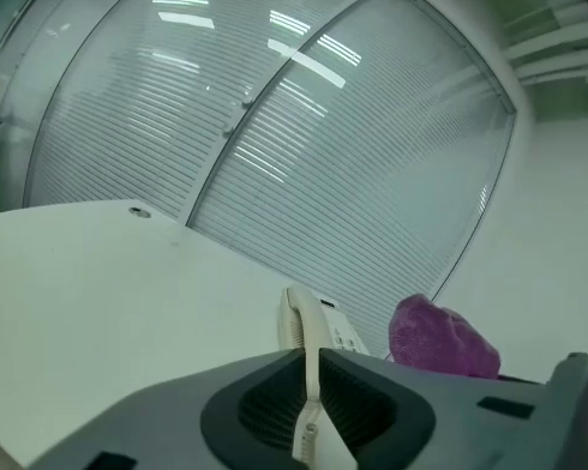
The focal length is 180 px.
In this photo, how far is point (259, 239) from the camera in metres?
0.625

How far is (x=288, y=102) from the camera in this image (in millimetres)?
553

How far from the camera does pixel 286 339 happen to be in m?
0.245

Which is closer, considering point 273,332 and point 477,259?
point 273,332

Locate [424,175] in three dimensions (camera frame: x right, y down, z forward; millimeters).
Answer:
(520, -259, 625)

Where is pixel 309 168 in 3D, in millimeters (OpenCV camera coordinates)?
(47, -224, 597)

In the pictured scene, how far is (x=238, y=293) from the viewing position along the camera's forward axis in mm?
370

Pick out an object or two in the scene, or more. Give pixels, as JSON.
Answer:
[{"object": "single cream handset", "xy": [297, 313]}]

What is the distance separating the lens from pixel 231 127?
1.697 ft

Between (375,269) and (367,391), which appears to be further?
(375,269)

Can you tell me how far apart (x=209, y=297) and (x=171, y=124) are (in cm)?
59.1

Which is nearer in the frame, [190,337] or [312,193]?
[190,337]

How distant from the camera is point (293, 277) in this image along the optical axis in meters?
0.657

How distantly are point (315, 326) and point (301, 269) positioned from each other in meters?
0.416

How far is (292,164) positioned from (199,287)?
460mm

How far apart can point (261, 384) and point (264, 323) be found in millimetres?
281

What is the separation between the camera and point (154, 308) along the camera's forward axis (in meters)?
0.212

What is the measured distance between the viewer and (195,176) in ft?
1.803
